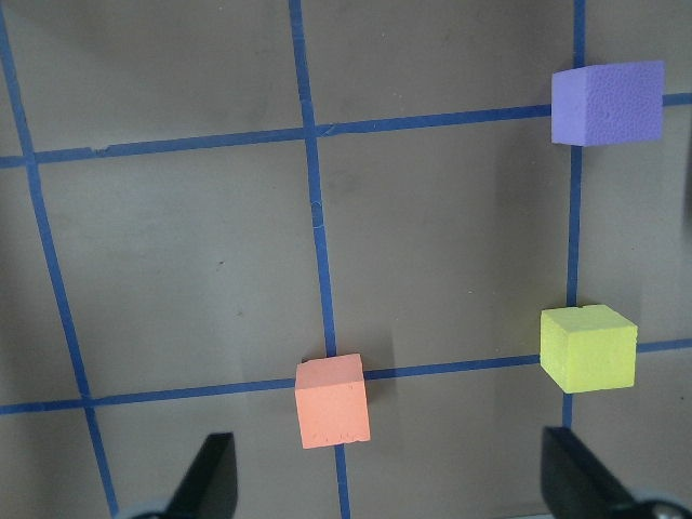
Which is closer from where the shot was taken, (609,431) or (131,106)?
(131,106)

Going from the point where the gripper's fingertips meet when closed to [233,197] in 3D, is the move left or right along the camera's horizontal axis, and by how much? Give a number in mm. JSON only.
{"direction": "left", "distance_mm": 119}

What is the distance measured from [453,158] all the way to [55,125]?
349mm

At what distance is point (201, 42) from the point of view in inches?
16.48

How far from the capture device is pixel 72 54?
1.368 feet

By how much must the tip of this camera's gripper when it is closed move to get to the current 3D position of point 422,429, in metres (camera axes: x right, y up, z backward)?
(0.062, -0.121, -0.361)

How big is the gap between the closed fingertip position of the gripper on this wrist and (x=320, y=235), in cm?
31.8

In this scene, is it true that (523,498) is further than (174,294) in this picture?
Yes

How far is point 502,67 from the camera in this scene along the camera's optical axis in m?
0.433

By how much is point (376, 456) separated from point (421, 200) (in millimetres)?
274

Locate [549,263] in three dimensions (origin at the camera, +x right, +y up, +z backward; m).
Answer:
(0.190, -0.007, -0.480)

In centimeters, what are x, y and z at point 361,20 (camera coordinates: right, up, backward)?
(0.8, 19.8, -41.9)

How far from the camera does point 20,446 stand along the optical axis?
19.96 inches

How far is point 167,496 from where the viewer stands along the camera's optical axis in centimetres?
52.9

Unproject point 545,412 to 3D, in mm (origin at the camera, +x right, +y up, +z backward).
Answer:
(201, -163, -521)

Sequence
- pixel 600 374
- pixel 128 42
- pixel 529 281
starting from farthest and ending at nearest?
pixel 529 281
pixel 600 374
pixel 128 42

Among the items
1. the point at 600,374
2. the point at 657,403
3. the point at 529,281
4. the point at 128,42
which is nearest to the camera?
the point at 128,42

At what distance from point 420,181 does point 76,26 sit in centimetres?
31.8

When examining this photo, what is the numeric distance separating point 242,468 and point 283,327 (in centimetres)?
16.6

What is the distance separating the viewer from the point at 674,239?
0.480m

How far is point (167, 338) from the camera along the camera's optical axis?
48.4cm

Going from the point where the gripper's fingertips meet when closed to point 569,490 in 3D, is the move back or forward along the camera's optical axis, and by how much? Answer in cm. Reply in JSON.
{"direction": "back", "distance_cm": 3.2}

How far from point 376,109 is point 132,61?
21.1cm

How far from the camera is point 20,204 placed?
17.58 inches

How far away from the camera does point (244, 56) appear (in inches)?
16.65

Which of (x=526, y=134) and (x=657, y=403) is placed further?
(x=657, y=403)

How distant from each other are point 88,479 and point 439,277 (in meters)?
0.420
